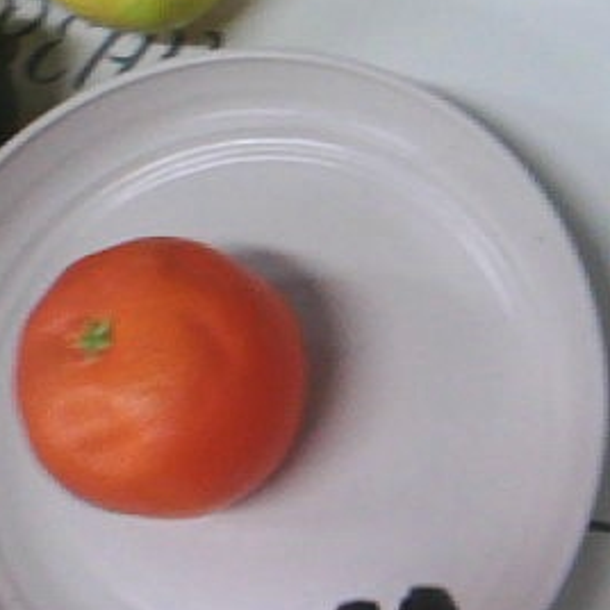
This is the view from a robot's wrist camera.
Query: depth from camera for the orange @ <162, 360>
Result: 250 mm
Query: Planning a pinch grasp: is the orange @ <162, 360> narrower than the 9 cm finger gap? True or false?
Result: true
